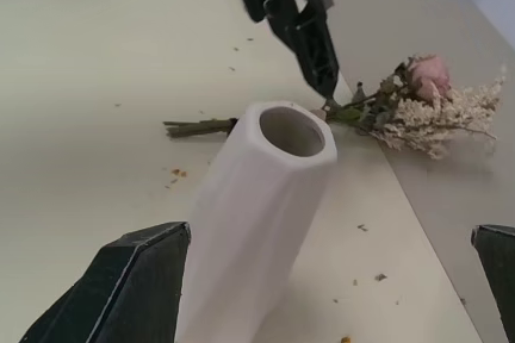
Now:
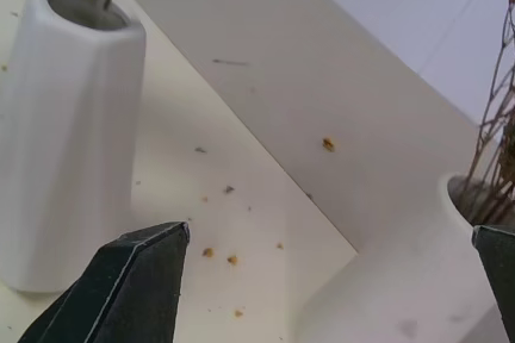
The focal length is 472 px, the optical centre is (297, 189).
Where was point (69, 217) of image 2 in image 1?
[231, 297]
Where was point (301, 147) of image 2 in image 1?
[465, 241]
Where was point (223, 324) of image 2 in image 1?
out of view
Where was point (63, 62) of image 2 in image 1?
[258, 176]
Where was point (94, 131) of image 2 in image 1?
[270, 236]
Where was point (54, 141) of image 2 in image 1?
[234, 235]
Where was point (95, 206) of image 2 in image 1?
[255, 294]
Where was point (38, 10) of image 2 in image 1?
[249, 129]
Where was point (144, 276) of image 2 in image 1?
on the gripper
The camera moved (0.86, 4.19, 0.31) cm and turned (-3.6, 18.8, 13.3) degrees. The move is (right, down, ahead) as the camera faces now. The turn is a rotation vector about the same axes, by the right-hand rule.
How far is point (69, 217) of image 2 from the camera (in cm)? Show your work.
Match in image 1: (231, 297)
Lens distortion: small
Without the rotation = (231, 297) rotated by (3.6, -18.8, -13.3) degrees = (90, 307)
Disparity in y = 307 - 217 = 90 px
Pixels from centre = 307 - 189 = 118 px
Depth = (focal length × move down - pixels from centre × move ahead) / disparity = (472 × 4.19 - 118 × 0.31) / 90 = (1977.68 - 36.58) / 90 = 1941.1 / 90 = 21.6 cm
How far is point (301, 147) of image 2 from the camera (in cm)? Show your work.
Match in image 1: (465, 241)
Lens distortion: small
Without the rotation = (465, 241) rotated by (3.6, -18.8, -13.3) degrees = (308, 189)
Disparity in y = 189 - 147 = 42 px
Pixels from centre = 189 - 189 = 0 px
Depth = (focal length × move down - pixels from centre × move ahead) / disparity = (472 × 4.19 - 0 × 0.31) / 42 = (1977.68 - 0) / 42 = 1977.68 / 42 = 47.1 cm
